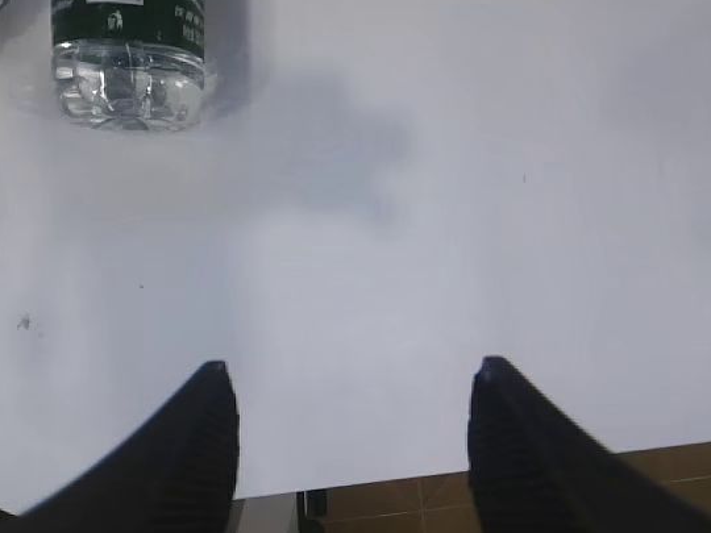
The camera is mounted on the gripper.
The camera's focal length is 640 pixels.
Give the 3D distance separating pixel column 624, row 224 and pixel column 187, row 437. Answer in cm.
Approx. 28.2 cm
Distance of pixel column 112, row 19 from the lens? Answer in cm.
Approx. 24.5 cm
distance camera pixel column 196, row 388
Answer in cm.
Approx. 10.3 cm
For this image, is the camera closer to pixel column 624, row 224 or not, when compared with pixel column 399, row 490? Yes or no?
Yes
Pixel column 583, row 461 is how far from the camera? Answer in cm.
Approx. 8.3 cm
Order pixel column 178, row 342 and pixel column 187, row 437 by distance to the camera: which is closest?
Pixel column 187, row 437
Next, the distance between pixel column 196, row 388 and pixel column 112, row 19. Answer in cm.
Approx. 19.3 cm
